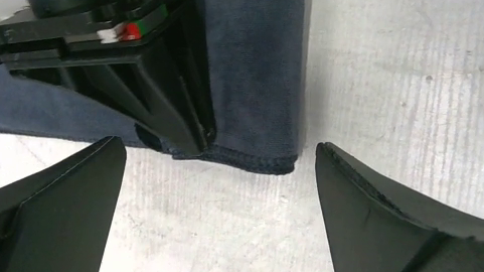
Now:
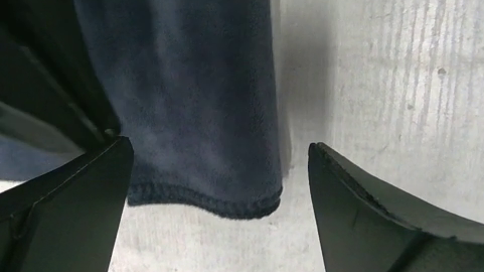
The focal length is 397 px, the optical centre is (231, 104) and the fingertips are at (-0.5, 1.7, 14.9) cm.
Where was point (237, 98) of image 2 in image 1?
[273, 72]
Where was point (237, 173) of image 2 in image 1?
[265, 132]
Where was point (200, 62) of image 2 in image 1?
[249, 45]
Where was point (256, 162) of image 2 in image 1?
[280, 126]
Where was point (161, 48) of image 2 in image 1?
[220, 35]
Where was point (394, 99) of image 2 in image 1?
[392, 97]
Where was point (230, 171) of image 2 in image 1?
[260, 130]
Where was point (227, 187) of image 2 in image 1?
[255, 143]
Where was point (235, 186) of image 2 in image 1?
[262, 143]
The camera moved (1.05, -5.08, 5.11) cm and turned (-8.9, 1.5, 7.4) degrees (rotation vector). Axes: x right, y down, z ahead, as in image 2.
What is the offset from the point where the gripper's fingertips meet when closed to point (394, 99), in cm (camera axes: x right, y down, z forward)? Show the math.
Same point in image 1: (392, 97)
Lens distortion: small
Without the rotation = (392, 97) rotated by (8.9, -1.5, -7.4) degrees = (377, 15)
Shift in y = 15 - 99 = -84 px
Pixels from centre = 15 - 104 = -89 px
Depth = (focal length * move down - pixels from centre * move ahead) / shift = (397 * (-5.08) - (-89) * 5.11) / (-84) = (-2016.76 - (-454.79)) / (-84) = -1561.97 / (-84) = 18.6 cm
Right of the camera = (x - centre x) * depth / focal length = (394 - 231) * 18.6 / 397 = 7.6 cm
Down from the camera = (y - centre y) * depth / focal length = (99 - 104) * 18.6 / 397 = -0.2 cm
Offset = (right, down, depth) - fingertips = (7.6, -0.2, 18.6) - (-0.5, 1.7, 14.9) = (8.1, -1.9, 3.7) cm
Between the fingers? no
